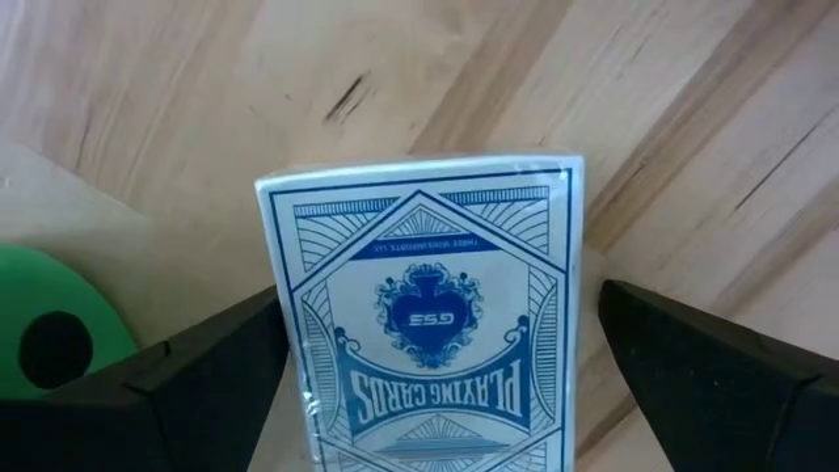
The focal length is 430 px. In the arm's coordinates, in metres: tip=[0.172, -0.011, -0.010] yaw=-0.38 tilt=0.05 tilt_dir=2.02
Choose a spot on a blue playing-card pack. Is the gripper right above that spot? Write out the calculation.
Blue playing-card pack: pixel (426, 315)
Spot straight below the gripper: (459, 306)
Offset right in the picture ≈ -0.008 m
Offset up in the picture ≈ 0.006 m, after correcting for the viewing angle (in raw pixels, the point is below the landing spot)
Picture right, in the arm's axes = (cos(yaw), sin(yaw)) = (cos(-0.38), sin(-0.38)) = (0.929, -0.371)
Picture up, in the arm's axes = (-sin(yaw), cos(yaw)) = (0.371, 0.929)
Move = offset right × picture right + offset up × picture up = -0.008 × (0.929, -0.371) + 0.006 × (0.371, 0.929) = (-0.005, 0.009) m
Goal = tip + move = (0.172, -0.011) + (-0.005, 0.009) = (0.167, -0.002) m
Distance to move = √((-0.005)² + 0.009²) = 0.010 m
Lined up (within 0.02 m)? 0.010 < 0.02, so yes
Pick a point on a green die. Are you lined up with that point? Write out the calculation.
Green die: pixel (53, 328)
Spot straight below the gripper: (459, 306)
Offset right in the picture ≈ -0.090 m
Offset up in the picture ≈ 0.003 m
Picture right, in the arm's axes = (cos(yaw), sin(yaw)) = (cos(-0.38), sin(-0.38)) = (0.929, -0.371)
Picture up, in the arm's axes = (-sin(yaw), cos(yaw)) = (0.371, 0.929)
Move = offset right × picture right + offset up × picture up = -0.090 × (0.929, -0.371) + 0.003 × (0.371, 0.929) = (-0.082, 0.036) m
Goal = tip + move = (0.172, -0.011) + (-0.082, 0.036) = (0.090, 0.025) m
Distance to move = √((-0.082)² + 0.036²) = 0.090 m
Lined up (within 0.02 m)? 0.090 ≥ 0.02, so no
